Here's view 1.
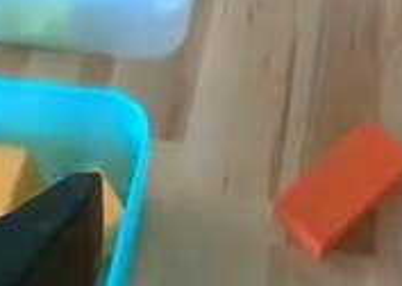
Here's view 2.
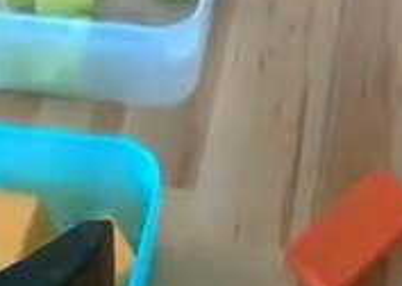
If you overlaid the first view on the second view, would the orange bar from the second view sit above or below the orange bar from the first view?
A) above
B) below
B
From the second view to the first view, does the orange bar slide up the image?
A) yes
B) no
A
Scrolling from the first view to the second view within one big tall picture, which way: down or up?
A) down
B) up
B
